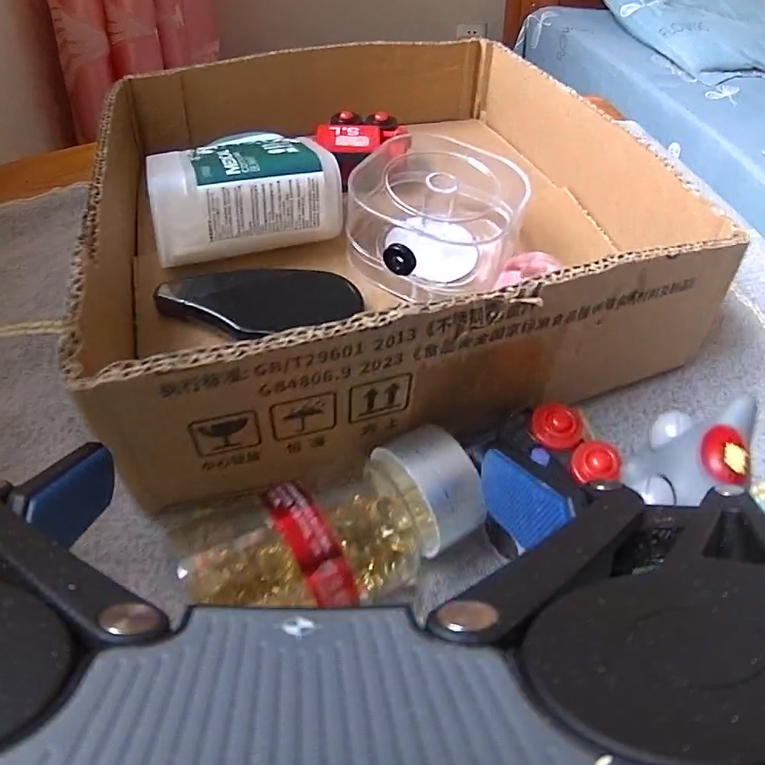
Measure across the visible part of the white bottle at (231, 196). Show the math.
Physical size ≈ 8.2 cm
Opposite edges: (150, 211), (340, 177)
Apparent size = √((340 - 150)² + (211 - 177)²) = 193 px
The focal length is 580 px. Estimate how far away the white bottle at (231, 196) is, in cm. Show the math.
Depth = focal length · physical size / apparent size = 580 · 8.2 / 193 = 24.6 cm
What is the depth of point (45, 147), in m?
0.622
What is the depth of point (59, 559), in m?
0.072
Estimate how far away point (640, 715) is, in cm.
3.7
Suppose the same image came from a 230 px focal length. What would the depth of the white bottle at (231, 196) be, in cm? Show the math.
Depth = focal length · physical size / apparent size = 230 · 8.2 / 193 = 9.8 cm
